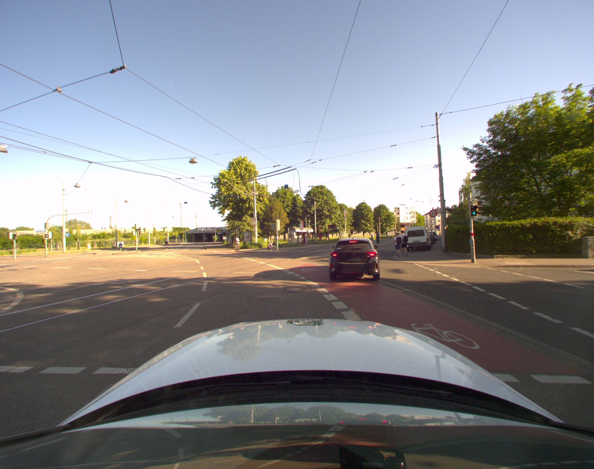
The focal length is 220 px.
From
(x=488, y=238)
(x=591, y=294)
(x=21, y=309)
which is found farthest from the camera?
(x=488, y=238)

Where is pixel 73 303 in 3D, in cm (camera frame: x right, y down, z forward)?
(-579, 175, 598)

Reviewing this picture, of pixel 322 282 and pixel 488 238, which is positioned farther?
pixel 488 238

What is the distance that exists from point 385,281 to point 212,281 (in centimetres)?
597

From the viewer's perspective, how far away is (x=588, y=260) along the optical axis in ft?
32.8

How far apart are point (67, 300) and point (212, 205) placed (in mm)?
35581

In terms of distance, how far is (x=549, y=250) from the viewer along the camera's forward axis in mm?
11365

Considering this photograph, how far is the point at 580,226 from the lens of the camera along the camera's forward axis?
1098 cm

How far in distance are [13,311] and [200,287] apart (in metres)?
4.00

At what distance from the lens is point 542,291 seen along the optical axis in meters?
5.52

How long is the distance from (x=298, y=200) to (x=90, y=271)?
51.3 metres

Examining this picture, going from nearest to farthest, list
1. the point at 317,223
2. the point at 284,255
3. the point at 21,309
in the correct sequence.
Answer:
1. the point at 21,309
2. the point at 284,255
3. the point at 317,223

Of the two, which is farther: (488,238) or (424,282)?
(488,238)

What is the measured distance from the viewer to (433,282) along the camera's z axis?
6887 mm

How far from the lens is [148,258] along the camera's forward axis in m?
18.6

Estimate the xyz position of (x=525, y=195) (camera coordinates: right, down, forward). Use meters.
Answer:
(15.23, -2.57, 14.62)

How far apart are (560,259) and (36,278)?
2445 centimetres

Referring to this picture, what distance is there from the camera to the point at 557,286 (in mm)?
6015

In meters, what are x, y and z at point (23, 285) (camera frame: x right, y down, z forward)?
(-10.31, 1.88, 8.72)

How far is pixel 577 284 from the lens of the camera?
6104mm

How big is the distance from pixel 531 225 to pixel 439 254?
4.75 m

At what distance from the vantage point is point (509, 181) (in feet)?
49.0

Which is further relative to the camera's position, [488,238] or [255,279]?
[488,238]
